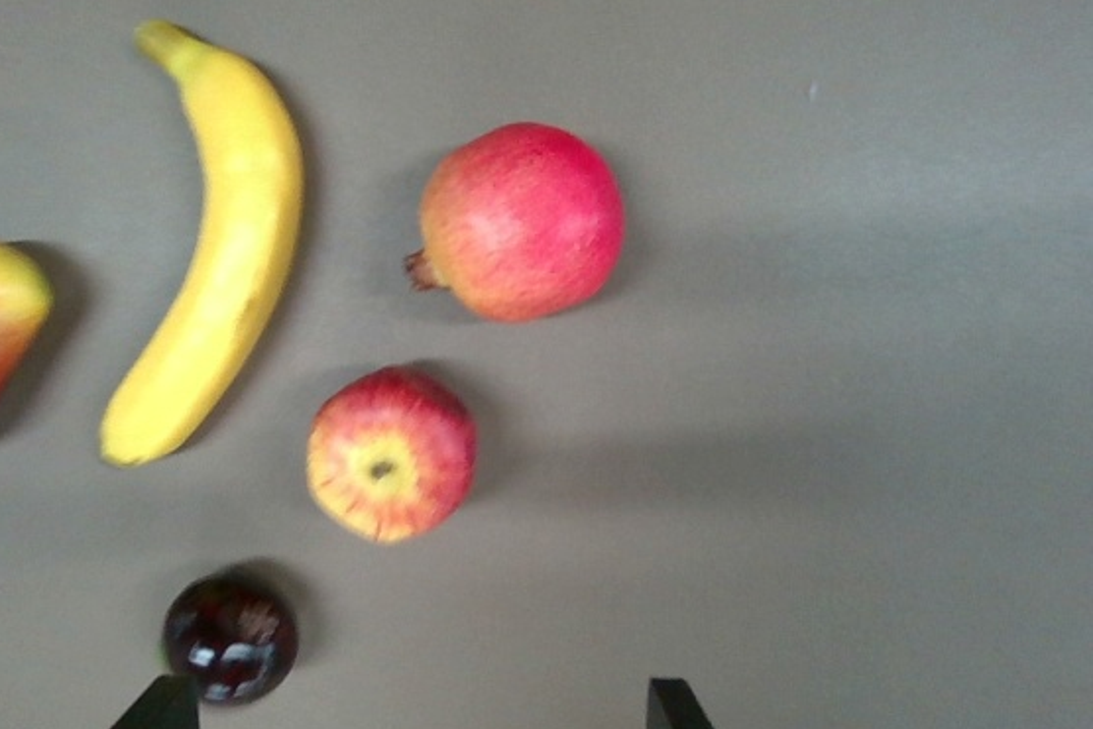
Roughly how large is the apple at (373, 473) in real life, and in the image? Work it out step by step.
True size ≈ 6.9 cm
Opposite edges: (330, 517), (453, 395)
Size in the image = sqrt((453 - 330)^2 + (517 - 395)^2) = 173 px
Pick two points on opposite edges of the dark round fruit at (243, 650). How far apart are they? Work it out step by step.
True size ≈ 5.9 cm
Opposite edges: (186, 589), (276, 686)
Size in the image = sqrt((276 - 186)^2 + (686 - 589)^2) = 132 px
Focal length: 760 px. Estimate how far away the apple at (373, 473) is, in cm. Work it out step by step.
Distance = focal length * true size / size in the image = 760 * 6.9 / 173 = 30.3 cm
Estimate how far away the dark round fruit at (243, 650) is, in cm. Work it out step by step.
Distance = focal length * true size / size in the image = 760 * 5.9 / 132 = 34.0 cm
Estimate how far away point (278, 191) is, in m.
0.307
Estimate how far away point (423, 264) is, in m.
0.302
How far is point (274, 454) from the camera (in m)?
0.365
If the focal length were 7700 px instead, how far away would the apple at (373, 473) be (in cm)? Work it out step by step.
Distance = focal length * true size / size in the image = 7700 * 6.9 / 173 = 307.1 cm
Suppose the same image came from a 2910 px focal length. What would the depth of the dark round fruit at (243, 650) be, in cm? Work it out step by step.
Distance = focal length * true size / size in the image = 2910 * 5.9 / 132 = 130.1 cm
